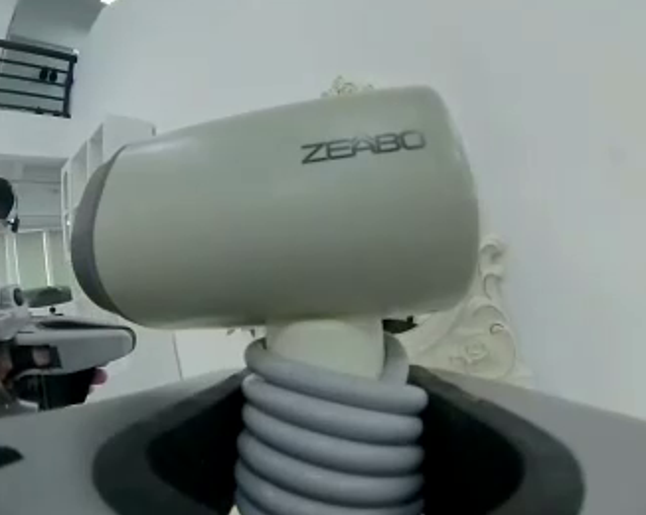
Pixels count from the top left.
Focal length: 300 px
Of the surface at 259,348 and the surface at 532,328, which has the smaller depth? the surface at 259,348
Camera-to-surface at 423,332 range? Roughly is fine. 65 centimeters
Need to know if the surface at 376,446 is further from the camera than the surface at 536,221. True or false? false
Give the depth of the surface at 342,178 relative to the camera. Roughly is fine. 7 centimeters
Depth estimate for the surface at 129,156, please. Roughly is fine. 9 centimeters
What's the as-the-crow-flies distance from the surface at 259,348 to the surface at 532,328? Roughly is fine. 63 centimeters
